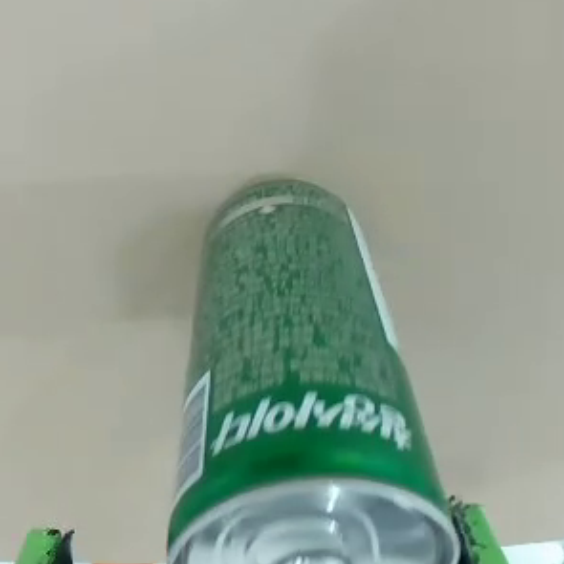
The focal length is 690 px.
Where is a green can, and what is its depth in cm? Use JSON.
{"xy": [301, 431], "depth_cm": 11.1}
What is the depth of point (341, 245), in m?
0.176
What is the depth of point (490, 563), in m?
0.118
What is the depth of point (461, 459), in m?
0.287
